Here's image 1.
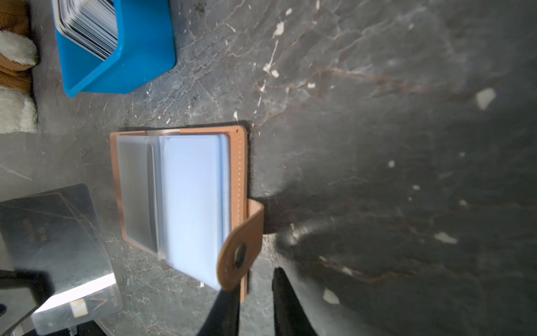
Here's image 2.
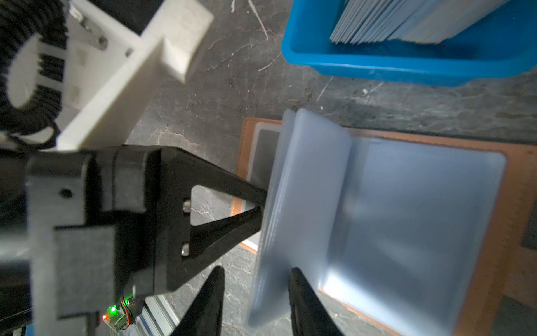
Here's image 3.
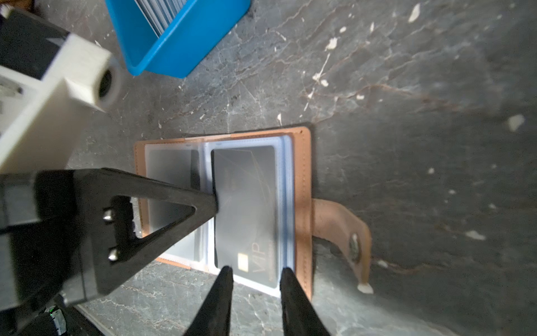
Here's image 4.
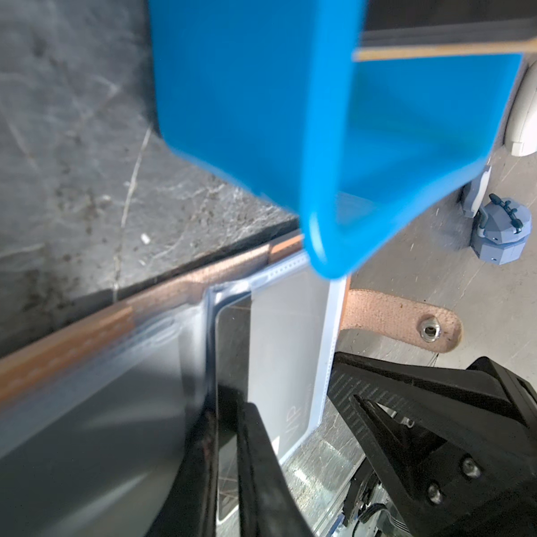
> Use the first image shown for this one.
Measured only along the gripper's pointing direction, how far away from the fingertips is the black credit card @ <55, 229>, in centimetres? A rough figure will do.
3 centimeters
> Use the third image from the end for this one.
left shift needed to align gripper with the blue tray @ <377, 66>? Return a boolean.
false
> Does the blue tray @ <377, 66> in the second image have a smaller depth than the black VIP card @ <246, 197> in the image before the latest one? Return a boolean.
true
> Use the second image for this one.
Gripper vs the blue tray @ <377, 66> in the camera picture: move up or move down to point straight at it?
up
